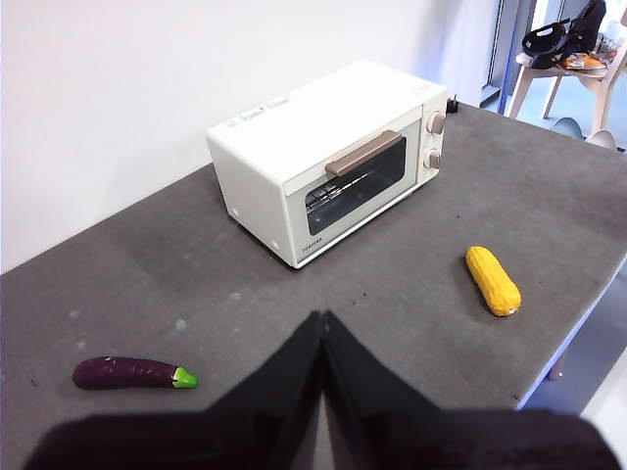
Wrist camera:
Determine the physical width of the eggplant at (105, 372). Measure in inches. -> 1.4 in
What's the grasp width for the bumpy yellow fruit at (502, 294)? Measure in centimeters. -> 4.3 cm
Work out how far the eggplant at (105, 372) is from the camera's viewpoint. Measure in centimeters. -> 59.8 cm
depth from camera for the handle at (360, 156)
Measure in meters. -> 0.631 m
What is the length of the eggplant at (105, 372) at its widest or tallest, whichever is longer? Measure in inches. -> 6.1 in
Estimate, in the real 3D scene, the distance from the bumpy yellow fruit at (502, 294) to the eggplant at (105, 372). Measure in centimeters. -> 55.2 cm
